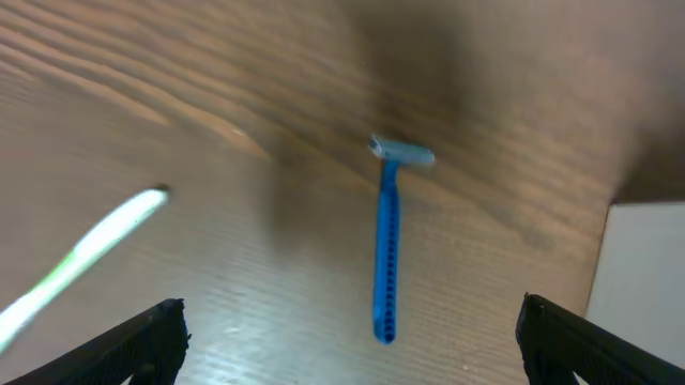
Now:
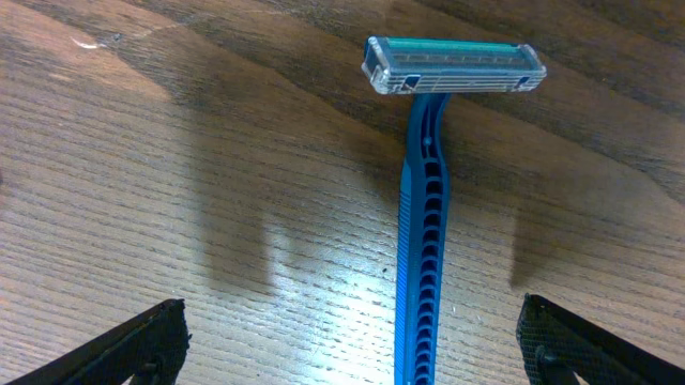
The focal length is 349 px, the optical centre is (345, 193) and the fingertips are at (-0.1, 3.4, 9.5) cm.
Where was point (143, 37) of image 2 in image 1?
[264, 130]
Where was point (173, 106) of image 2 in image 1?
[276, 165]
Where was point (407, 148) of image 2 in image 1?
[383, 185]
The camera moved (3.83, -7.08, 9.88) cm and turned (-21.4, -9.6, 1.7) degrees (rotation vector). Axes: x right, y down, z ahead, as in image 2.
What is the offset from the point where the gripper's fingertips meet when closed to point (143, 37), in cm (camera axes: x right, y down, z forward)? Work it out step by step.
Match in image 1: (264, 130)
Lens distortion: small
With the camera's turn undone = (264, 130) rotated by (21.4, 9.6, -1.7) degrees = (313, -16)
Parallax in x = 313 - 143 = 170 px
Pixels from centre = 313 - 345 = -32 px
Depth = (focal length * move right - pixels from centre * move ahead) / parallax = (349 * 3.83 - (-32) * 9.88) / 170 = (1336.67 - (-316.16)) / 170 = 1652.83 / 170 = 9.7 cm
Right of the camera = (x - centre x) * depth / focal length = (143 - 345) * 9.7 / 349 = -5.6 cm
Down from the camera = (y - centre y) * depth / focal length = (37 - 193) * 9.7 / 349 = -4.3 cm
From the fingertips = (right, down, depth) - fingertips = (-5.6, -4.3, 9.7) - (-0.1, 3.4, 9.5) = (-5.5, -7.7, 0.2) cm
Is that point where the fingertips would close? no
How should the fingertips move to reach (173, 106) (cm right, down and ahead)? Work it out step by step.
Match in image 1: (276, 165)
Lens distortion: small
With the camera's turn undone = (276, 165) rotated by (21.4, 9.6, -1.7) degrees = (329, 26)
Parallax in x = 329 - 173 = 156 px
Pixels from centre = 329 - 345 = -16 px
Depth = (focal length * move right - pixels from centre * move ahead) / parallax = (349 * 3.83 - (-16) * 9.88) / 156 = (1336.67 - (-158.08)) / 156 = 1494.75 / 156 = 9.6 cm
Right of the camera = (x - centre x) * depth / focal length = (173 - 345) * 9.6 / 349 = -4.7 cm
Down from the camera = (y - centre y) * depth / focal length = (106 - 193) * 9.6 / 349 = -2.4 cm
From the fingertips = (right, down, depth) - fingertips = (-4.7, -2.4, 9.6) - (-0.1, 3.4, 9.5) = (-4.6, -5.8, 0.1) cm
Is that point where the fingertips would close? no
